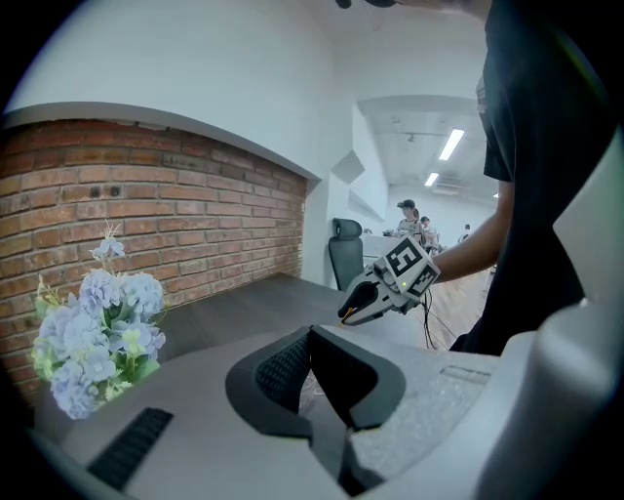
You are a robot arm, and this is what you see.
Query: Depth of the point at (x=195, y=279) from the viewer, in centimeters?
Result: The point at (x=195, y=279) is at a depth of 52.2 cm.
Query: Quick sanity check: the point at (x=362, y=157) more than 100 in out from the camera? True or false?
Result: false
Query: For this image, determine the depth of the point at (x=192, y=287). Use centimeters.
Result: The distance between the lens and the point at (x=192, y=287) is 51.3 cm.
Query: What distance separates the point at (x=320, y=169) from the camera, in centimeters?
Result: Looking through the camera, the point at (x=320, y=169) is about 95.5 cm away.
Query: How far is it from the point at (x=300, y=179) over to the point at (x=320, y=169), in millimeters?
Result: Between the point at (x=300, y=179) and the point at (x=320, y=169), the distance is 158 mm.
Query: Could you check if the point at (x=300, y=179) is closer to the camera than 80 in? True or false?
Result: true
